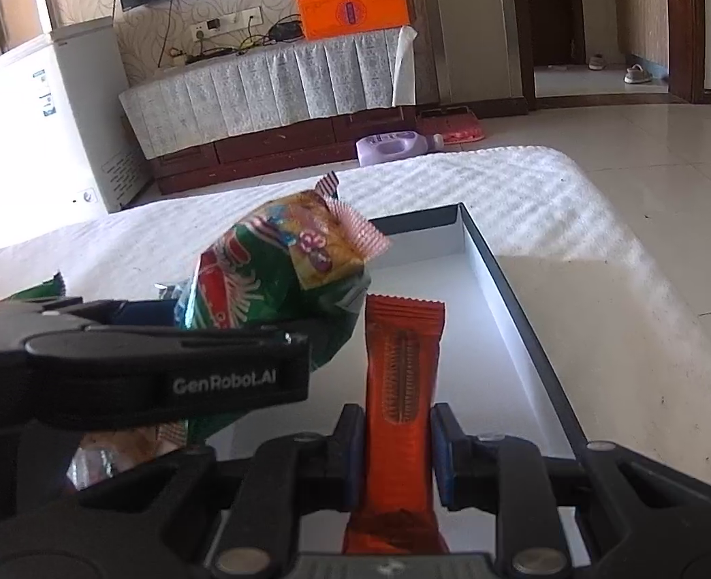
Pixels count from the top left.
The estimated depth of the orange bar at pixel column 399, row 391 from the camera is 12.8 cm.
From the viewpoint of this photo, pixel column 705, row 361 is 23.5 cm away.
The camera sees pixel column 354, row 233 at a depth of 19.6 cm.
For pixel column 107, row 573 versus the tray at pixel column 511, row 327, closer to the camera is pixel column 107, row 573.
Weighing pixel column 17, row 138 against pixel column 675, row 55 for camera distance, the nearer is pixel column 17, row 138.
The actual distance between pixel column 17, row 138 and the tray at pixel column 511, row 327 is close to 221.8 cm.
